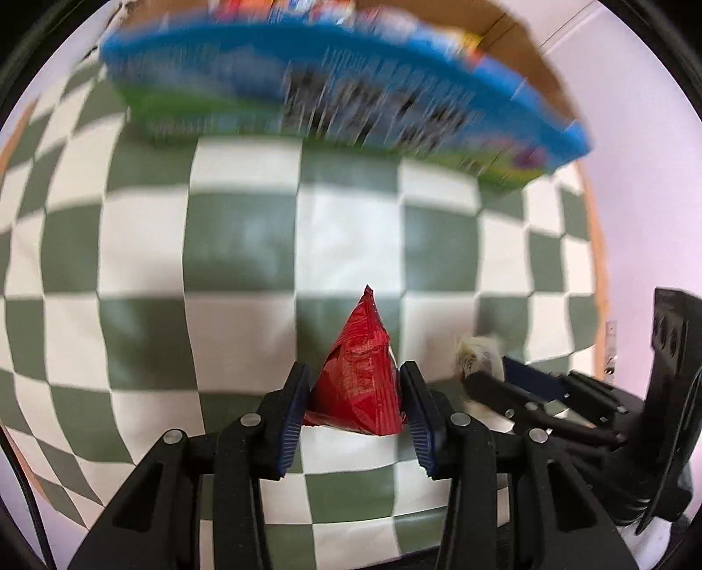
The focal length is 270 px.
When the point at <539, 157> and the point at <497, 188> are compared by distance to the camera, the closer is the point at <539, 157>.
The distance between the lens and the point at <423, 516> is 8.1 inches.
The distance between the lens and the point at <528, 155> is 6.4 inches.
